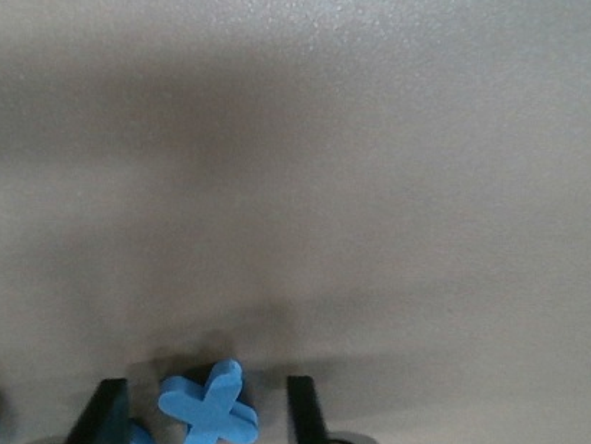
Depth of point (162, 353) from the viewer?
15.6cm.

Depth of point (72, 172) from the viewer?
13.7cm.

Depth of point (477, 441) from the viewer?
17.6cm.

